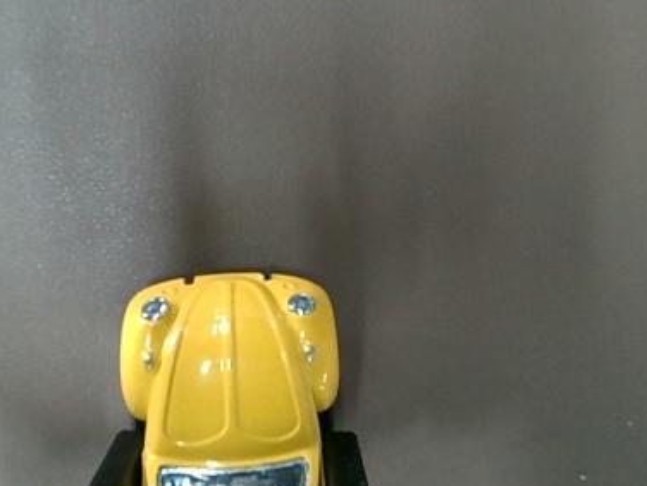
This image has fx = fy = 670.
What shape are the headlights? The headlights are round.
Determine whether the yellow beetle car at (231, 440) is located at a distance greater than 200 mm from the camera. no
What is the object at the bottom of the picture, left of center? It is a yellow toy car that looks like a Beetle.
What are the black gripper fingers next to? They are next to the sides of the toy car, one on each side.
what is distance of point (377, 52) to the camera
Measure in mm. Answer in a sentence. The camera is 155 mm from point (377, 52).
